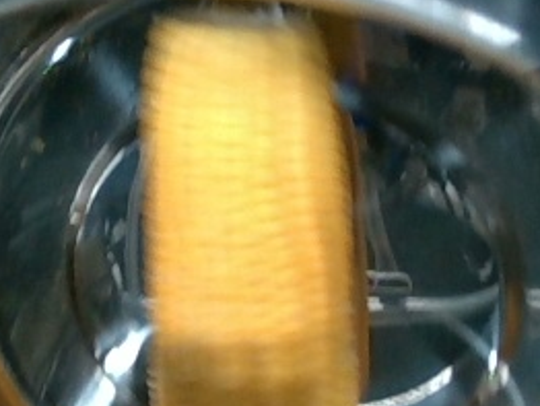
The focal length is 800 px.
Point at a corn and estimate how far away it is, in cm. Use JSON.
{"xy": [256, 297], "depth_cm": 15.8}
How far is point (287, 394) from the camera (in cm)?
16.2
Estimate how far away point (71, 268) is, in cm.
22.1
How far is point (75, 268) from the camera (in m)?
0.222
